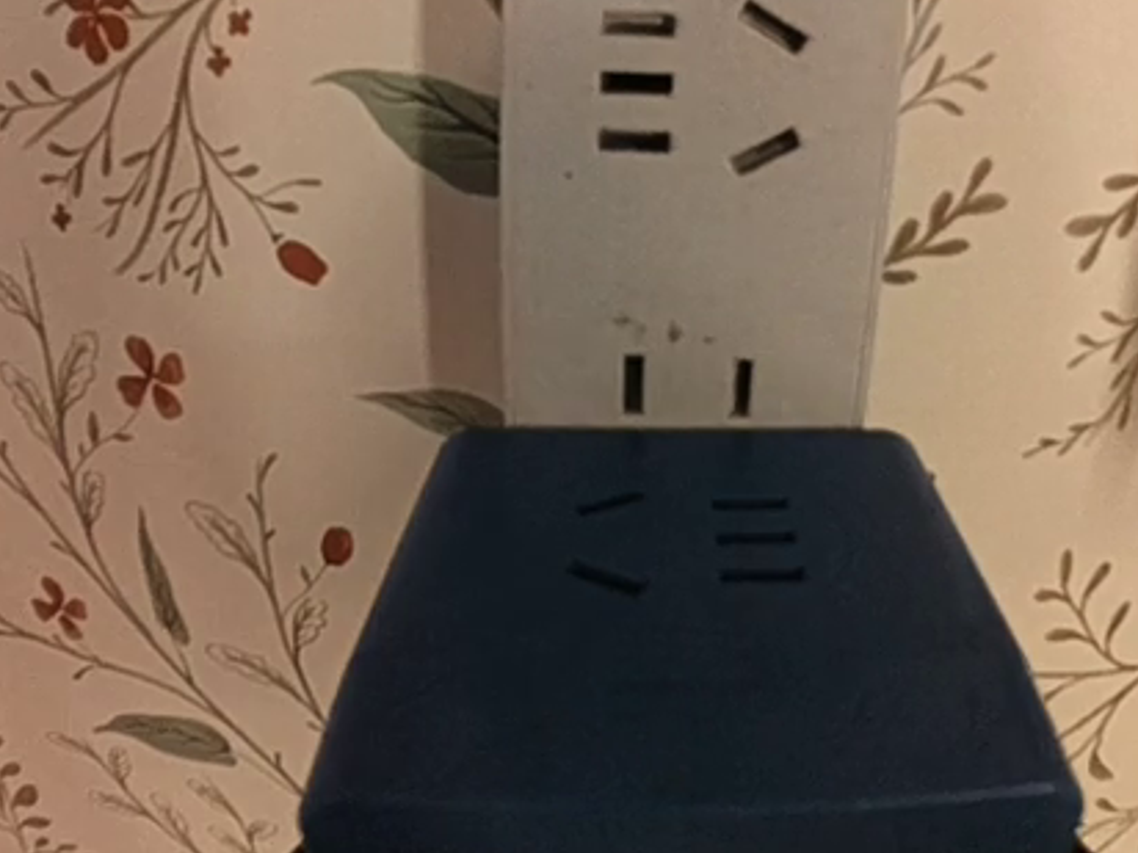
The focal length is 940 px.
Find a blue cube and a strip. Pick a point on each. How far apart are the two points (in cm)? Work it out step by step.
Blue cube: pixel (691, 716), depth ≈ 6.5 cm
Strip: pixel (705, 53), depth ≈ 9.6 cm
Offset in the image plane ≈ 5.8 cm
Depth offset = 9.6 − 6.5 = 3.1 cm
Total distance = √(offset in the image plane² + depth offset²) = √(5.8² + 3.1²) = 6.6 cm
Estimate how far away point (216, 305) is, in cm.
13.4
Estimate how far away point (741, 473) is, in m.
0.100
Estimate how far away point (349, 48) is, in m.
0.121
